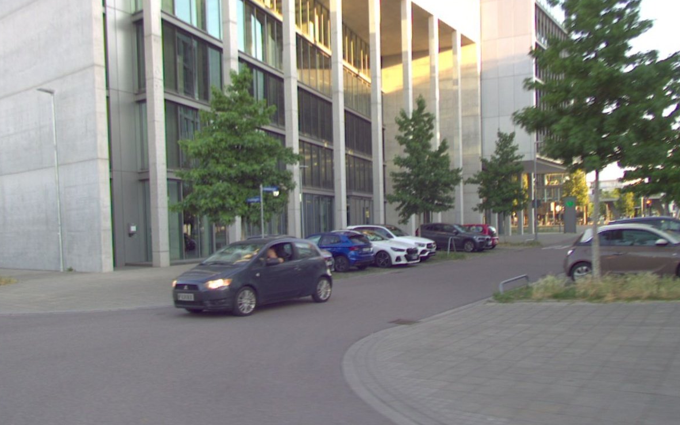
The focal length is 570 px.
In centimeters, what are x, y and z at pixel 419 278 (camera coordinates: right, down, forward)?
(254, 206, 1847)

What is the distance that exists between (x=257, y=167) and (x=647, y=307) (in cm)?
1104

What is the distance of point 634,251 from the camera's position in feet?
45.0

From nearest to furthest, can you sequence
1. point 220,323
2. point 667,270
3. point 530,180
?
point 220,323
point 667,270
point 530,180

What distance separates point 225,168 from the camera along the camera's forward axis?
1718 centimetres

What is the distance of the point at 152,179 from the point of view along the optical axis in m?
23.9

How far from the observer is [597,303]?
10806 millimetres

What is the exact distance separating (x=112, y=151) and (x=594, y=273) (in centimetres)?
1985

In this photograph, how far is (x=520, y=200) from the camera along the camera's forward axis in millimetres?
38034

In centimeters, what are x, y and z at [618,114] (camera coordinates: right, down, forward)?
(536, -183, 1135)

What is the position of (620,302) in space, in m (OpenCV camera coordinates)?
(5.19, 1.63, 10.73)

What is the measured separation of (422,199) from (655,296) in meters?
18.2

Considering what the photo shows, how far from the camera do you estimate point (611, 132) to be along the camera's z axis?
41.0 ft

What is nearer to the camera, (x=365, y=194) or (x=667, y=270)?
(x=667, y=270)

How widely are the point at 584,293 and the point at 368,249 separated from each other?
10885 millimetres

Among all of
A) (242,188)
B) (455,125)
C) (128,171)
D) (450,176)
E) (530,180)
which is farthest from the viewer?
(530,180)

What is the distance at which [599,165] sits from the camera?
36.9 ft

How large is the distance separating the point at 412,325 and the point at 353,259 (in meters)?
11.0

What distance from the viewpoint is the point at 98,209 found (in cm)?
2163

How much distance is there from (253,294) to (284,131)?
2113cm

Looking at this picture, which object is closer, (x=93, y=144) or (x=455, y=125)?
(x=93, y=144)

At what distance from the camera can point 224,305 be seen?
10.8 meters
